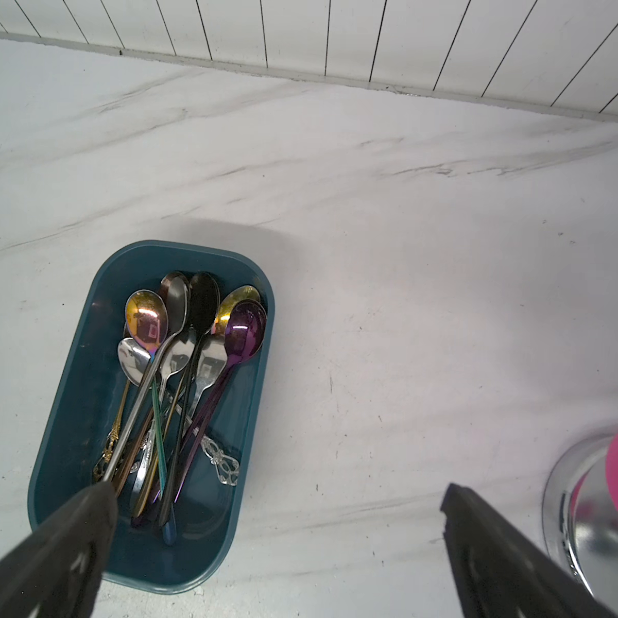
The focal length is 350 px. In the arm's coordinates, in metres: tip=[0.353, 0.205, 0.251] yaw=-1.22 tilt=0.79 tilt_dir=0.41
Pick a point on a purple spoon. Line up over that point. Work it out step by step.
Purple spoon: pixel (247, 320)
Spot straight below the gripper: (294, 457)
Gap right in the image ≈ -0.039 m
Gap up in the image ≈ 0.108 m
Image right, in the arm's axes = (cos(yaw), sin(yaw)) = (cos(-1.22), sin(-1.22)) = (0.344, -0.939)
Image up, in the arm's axes = (-sin(yaw), cos(yaw)) = (0.939, 0.344)
Move = gap right · image right + gap up · image up = -0.039 · (0.344, -0.939) + 0.108 · (0.939, 0.344) = (0.088, 0.074) m
Target = tip + move = (0.353, 0.205) + (0.088, 0.074) = (0.441, 0.279) m
Distance to move = √(0.088² + 0.074²) = 0.115 m
Lined up before the move (within 0.02 m)? 0.115 ≥ 0.02, so no
